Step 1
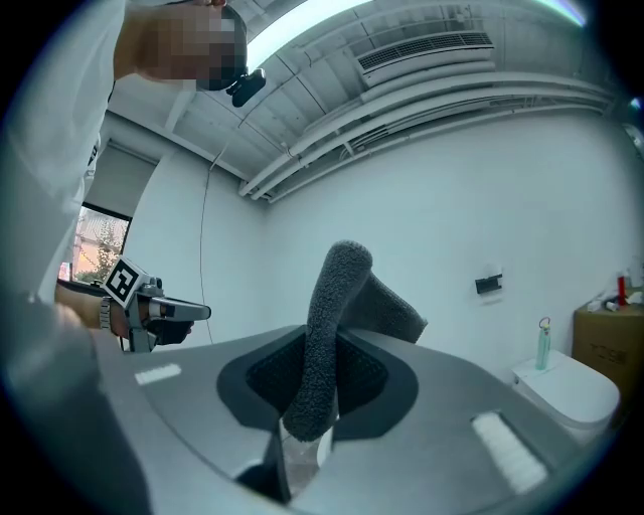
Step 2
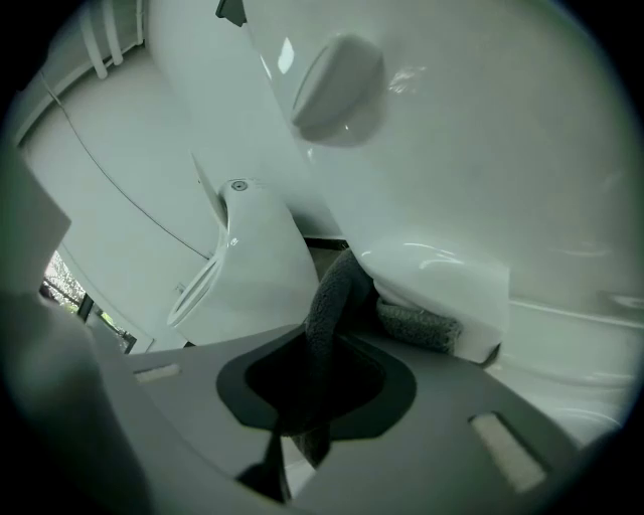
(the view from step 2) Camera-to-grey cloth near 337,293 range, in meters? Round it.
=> About 0.1 m
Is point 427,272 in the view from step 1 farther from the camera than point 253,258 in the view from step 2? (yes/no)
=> Yes
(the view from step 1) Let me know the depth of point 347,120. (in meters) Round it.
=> About 1.1 m
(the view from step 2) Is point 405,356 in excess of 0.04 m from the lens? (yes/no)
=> Yes
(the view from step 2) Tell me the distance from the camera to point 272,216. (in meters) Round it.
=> About 0.5 m
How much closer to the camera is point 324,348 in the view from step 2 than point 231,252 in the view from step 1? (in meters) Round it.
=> 1.6 m
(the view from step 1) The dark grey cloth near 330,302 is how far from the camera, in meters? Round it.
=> About 0.1 m
